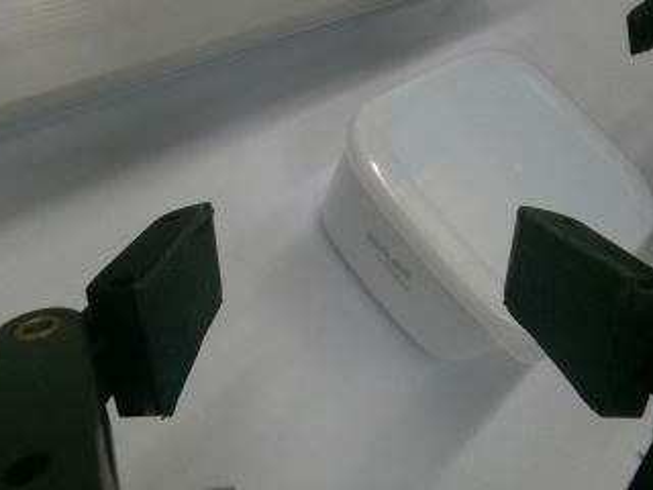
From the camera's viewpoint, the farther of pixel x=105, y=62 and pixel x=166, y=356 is pixel x=105, y=62.
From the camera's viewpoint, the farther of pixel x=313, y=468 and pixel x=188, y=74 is pixel x=188, y=74.
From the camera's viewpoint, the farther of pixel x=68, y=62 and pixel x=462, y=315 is pixel x=68, y=62.
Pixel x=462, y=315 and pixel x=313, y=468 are 8.0 centimetres apart.
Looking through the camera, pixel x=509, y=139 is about 18.5 centimetres away.
